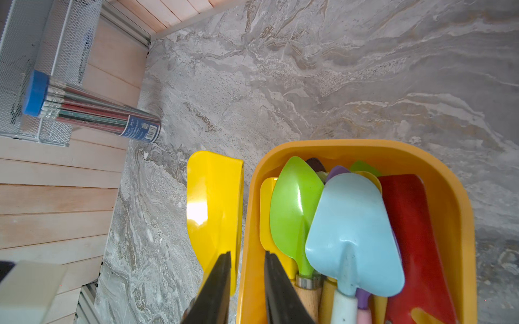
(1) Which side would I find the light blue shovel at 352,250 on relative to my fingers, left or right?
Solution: Easy: right.
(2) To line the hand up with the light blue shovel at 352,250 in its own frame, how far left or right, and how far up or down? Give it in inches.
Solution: To line the gripper up with the light blue shovel at 352,250 in its own frame, it should move 4 inches right and 2 inches down.
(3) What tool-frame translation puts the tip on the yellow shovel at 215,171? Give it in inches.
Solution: The fingertips need to go 1 inch left, 1 inch up and 2 inches forward.
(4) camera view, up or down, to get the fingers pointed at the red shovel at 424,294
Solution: In the picture, down.
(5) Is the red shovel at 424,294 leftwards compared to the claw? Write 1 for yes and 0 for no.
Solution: 0
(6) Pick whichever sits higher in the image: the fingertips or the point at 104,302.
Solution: In the image, the fingertips appear higher than the point at 104,302.
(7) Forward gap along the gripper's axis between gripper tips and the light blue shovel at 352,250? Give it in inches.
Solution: 2 inches from the fingertips.
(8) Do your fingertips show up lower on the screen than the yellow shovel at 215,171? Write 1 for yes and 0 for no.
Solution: 1.
